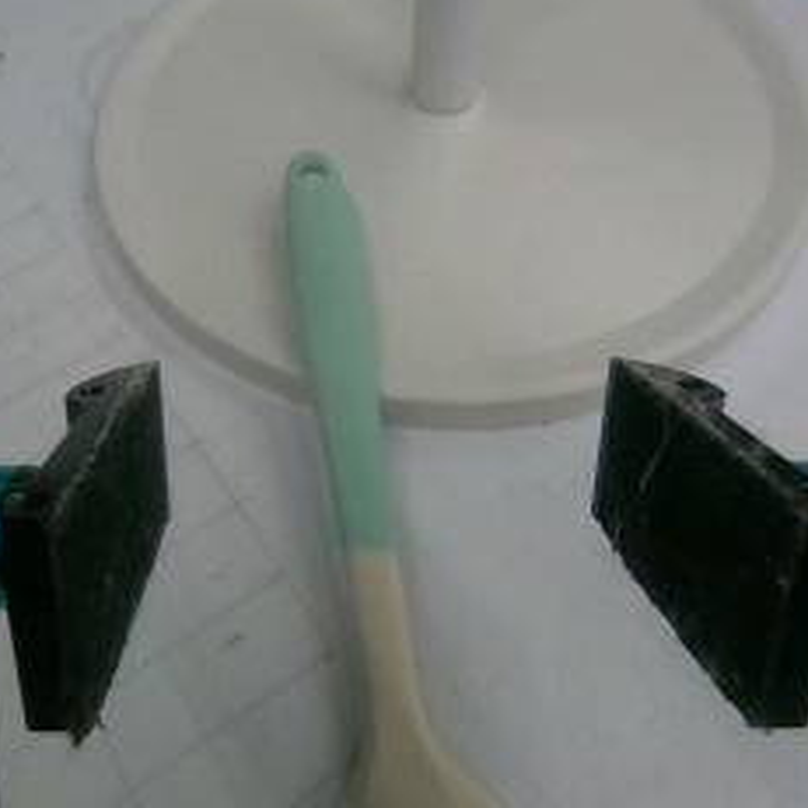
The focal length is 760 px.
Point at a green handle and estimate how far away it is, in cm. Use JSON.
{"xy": [327, 260], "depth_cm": 18.1}
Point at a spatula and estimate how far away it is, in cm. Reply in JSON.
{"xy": [410, 750], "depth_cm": 14.1}
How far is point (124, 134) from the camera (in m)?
0.227
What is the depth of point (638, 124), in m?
0.211
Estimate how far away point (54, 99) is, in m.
0.255
